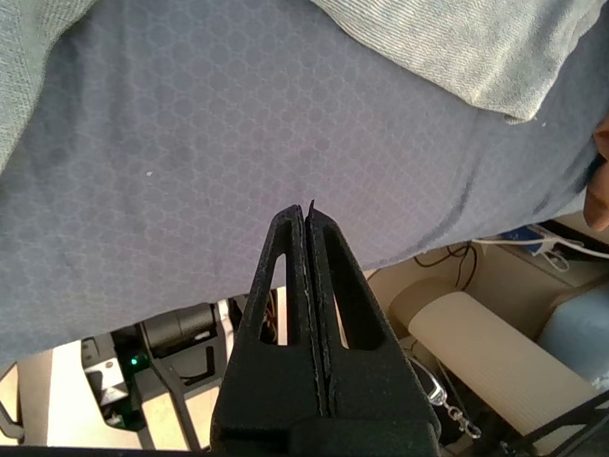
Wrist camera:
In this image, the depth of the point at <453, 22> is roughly 6.8 inches.
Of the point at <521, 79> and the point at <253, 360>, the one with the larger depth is the point at <521, 79>.
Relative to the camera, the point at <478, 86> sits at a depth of 7.9 inches.
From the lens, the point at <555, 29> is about 8.0 inches away.
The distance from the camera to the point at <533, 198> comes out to 12.6 inches.
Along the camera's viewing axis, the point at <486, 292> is 55.8 inches out.
